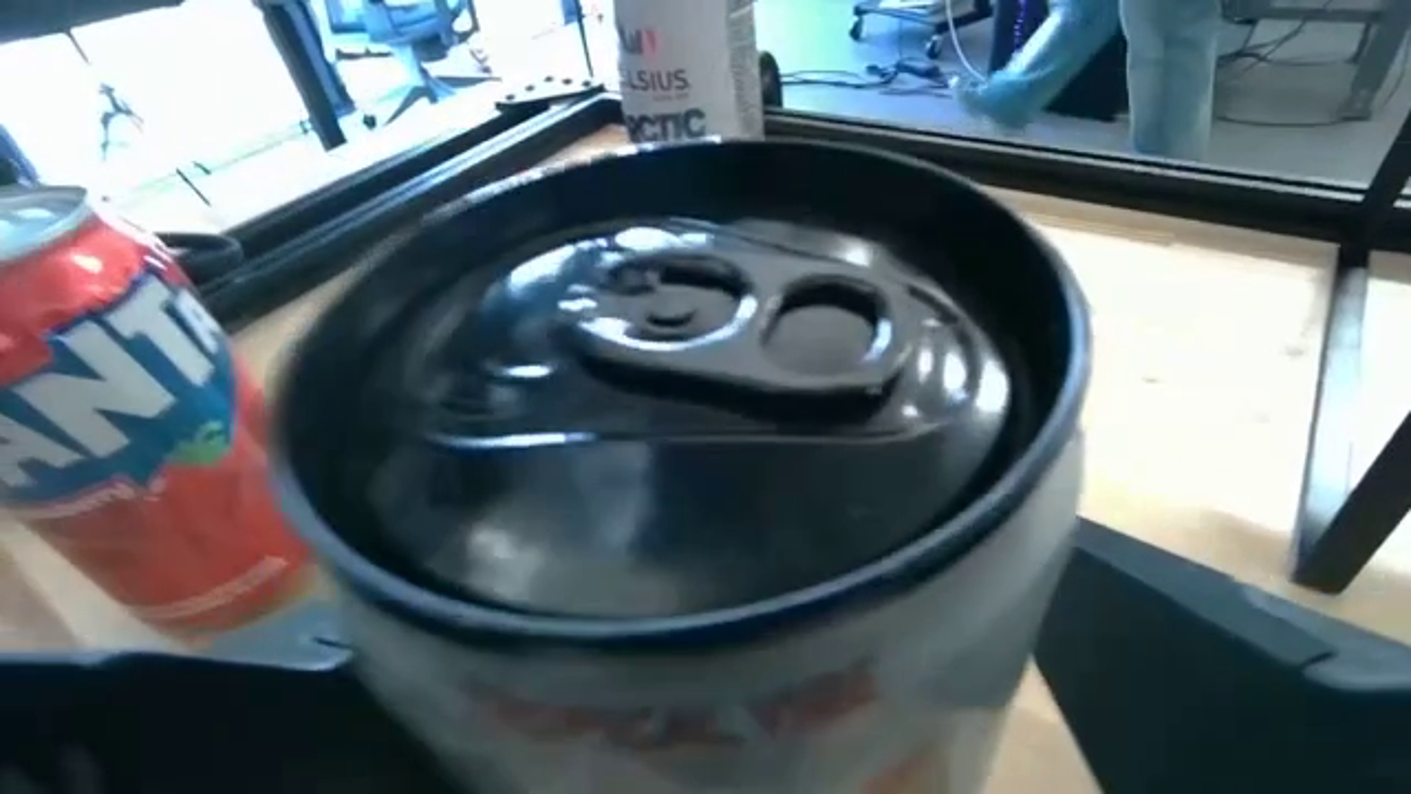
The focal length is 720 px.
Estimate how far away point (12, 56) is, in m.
1.973
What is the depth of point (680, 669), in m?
0.055
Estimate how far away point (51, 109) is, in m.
2.060
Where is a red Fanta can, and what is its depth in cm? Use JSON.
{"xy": [135, 477], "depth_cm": 18.3}
